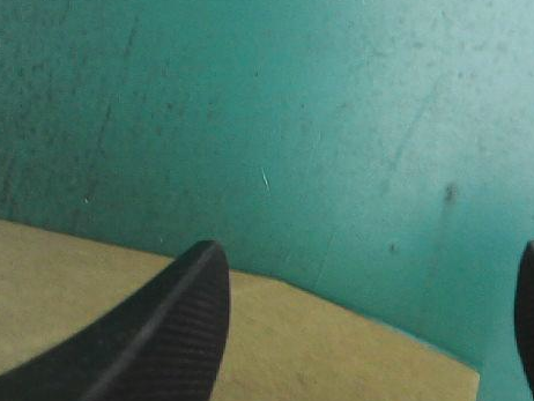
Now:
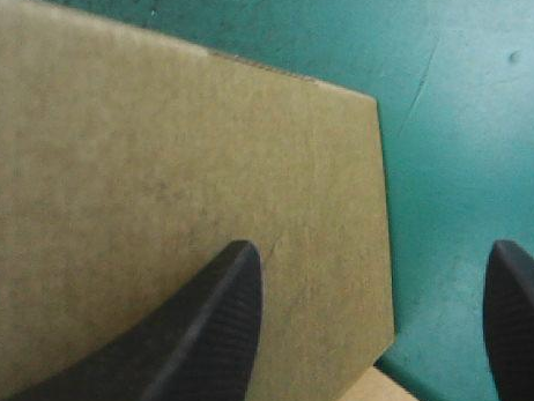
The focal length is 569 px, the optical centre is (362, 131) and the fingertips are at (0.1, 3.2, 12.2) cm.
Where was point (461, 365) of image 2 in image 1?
out of view
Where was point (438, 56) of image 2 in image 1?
[334, 244]
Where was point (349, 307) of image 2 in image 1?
out of view
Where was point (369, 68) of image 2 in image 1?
[277, 253]
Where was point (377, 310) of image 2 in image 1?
out of view
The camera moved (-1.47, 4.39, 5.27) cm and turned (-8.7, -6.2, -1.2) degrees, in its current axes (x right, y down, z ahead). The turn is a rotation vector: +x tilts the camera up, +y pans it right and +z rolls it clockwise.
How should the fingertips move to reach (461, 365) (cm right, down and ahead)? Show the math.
Match in image 1: out of view, so can't triangulate
Depth ≈ 23.0 cm
Right of the camera = (x - centre x) * depth / focal length = (461 - 362) * 23.0 / 569 = 4.0 cm
Down from the camera = (y - centre y) * depth / focal length = (365 - 131) * 23.0 / 569 = 9.5 cm
Offset = (right, down, depth) - fingertips = (4.0, 9.5, 23.0) - (0.1, 3.2, 12.2) = (3.9, 6.3, 10.8) cm
Would the fingertips close on that exact spot? no
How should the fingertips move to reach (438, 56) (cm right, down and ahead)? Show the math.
Match in image 1: (334, 244)
Lens distortion: small
Without the rotation = (334, 244) rotated by (8.7, 6.2, 1.2) degrees = (394, 156)
Parallax in y = 156 - 56 = 100 px
Pixels from centre = 156 - 131 = 25 px
Depth = (focal length * move down - pixels from centre * move ahead) / parallax = (569 * 4.39 - 25 * 5.27) / 100 = (2497.91 - 131.75) / 100 = 2366.16 / 100 = 23.7 cm
Right of the camera = (x - centre x) * depth / focal length = (438 - 362) * 23.7 / 569 = 3.2 cm
Down from the camera = (y - centre y) * depth / focal length = (56 - 131) * 23.7 / 569 = -3.1 cm
Offset = (right, down, depth) - fingertips = (3.2, -3.1, 23.7) - (0.1, 3.2, 12.2) = (3.1, -6.3, 11.5) cm
Would the fingertips close on that exact spot? no
